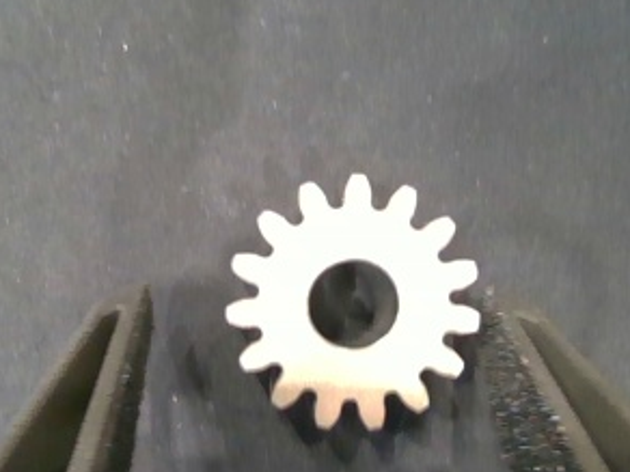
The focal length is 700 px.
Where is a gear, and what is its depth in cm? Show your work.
Location: (352, 233)
Edges: (350, 398), (359, 174)
Apparent size = √((359 - 350)² + (398 - 174)²) = 224 px
Actual size ≈ 3.7 cm
Distance from the camera = focal length · actual size / apparent size = 700 · 3.7 / 224 = 11.6 cm
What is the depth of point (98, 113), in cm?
13.8
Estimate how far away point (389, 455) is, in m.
0.14
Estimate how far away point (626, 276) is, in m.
0.14
